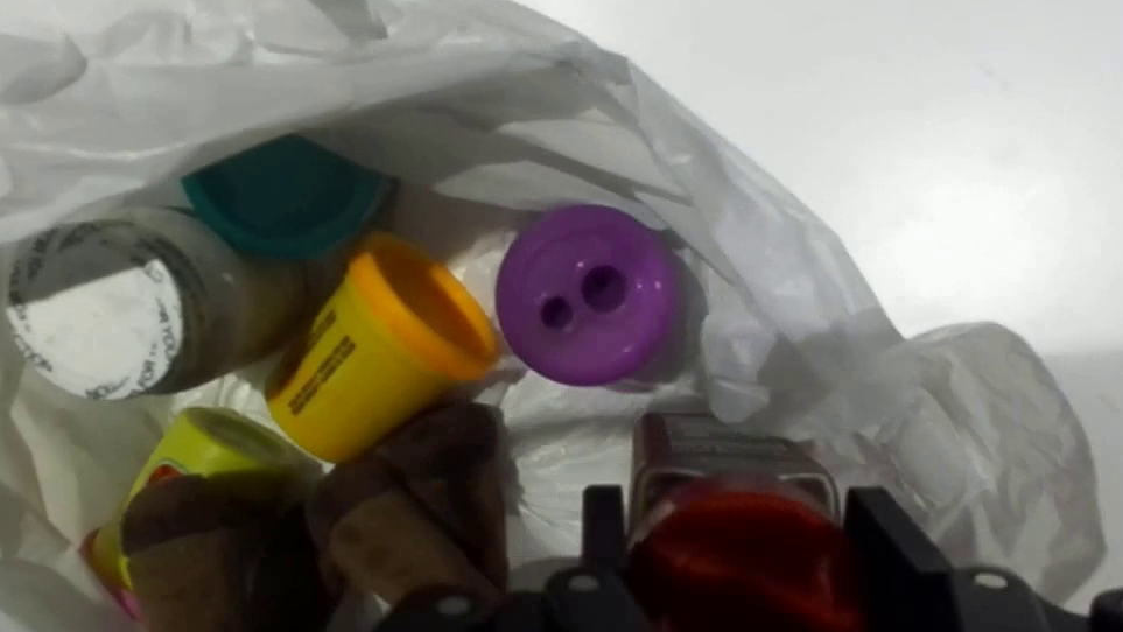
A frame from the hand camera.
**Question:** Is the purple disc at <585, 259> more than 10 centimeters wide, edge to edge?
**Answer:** No

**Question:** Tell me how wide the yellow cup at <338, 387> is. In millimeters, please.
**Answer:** The yellow cup at <338, 387> is approximately 41 millimeters in width.

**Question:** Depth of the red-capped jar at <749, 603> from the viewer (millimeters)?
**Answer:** The depth of the red-capped jar at <749, 603> is 151 millimeters.

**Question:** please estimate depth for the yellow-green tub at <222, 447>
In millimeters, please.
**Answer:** In this image, the depth of the yellow-green tub at <222, 447> is roughly 247 millimeters.

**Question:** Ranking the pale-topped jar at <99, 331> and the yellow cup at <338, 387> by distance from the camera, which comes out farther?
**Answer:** Of the pale-topped jar at <99, 331> and the yellow cup at <338, 387>, the more distant from the viewpoint is the yellow cup.

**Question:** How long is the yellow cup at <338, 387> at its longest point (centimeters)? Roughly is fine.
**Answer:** The object referred to as the yellow cup at <338, 387> is roughly 7 centimeters long.

